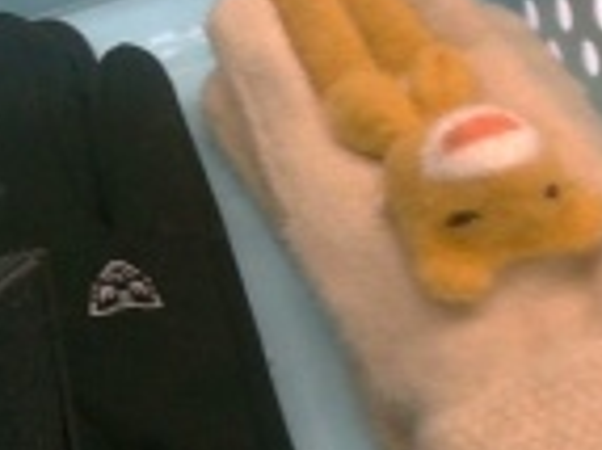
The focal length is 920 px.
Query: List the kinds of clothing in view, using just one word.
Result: Gloves
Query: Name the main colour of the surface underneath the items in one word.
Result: Blue
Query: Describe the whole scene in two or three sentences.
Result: A black glove with a small pale embroidered mark lies on the left, and a fuzzy cream glove lies on the right. A yellow-orange toy bear with a white muzzle rests upside down on the cream glove. They are on a pale blue surface, with a perforated part visible at the top right.
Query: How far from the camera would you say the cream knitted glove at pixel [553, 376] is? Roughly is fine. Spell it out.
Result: seventeen centimetres
